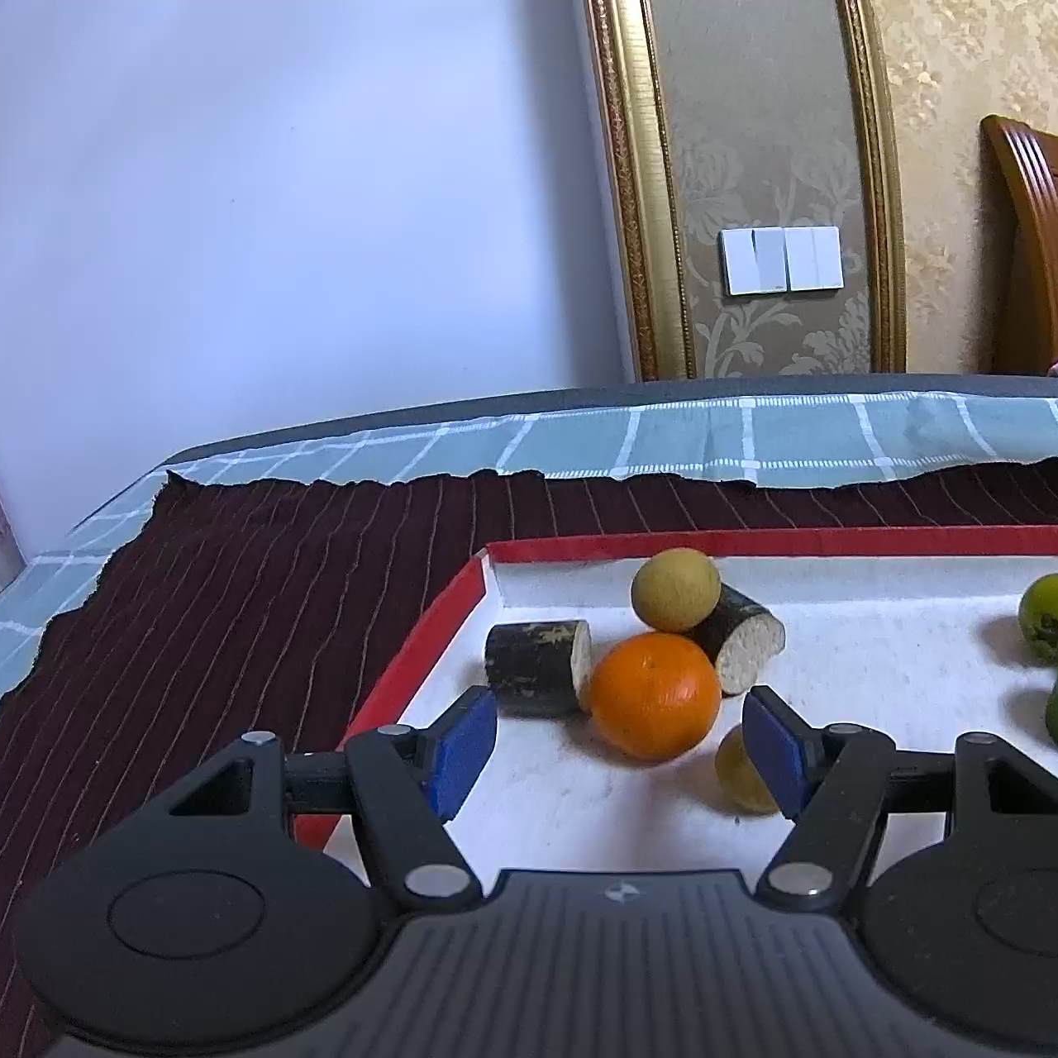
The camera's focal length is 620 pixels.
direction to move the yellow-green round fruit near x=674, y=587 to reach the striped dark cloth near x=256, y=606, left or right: left
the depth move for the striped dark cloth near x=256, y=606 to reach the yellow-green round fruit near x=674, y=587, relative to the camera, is closer
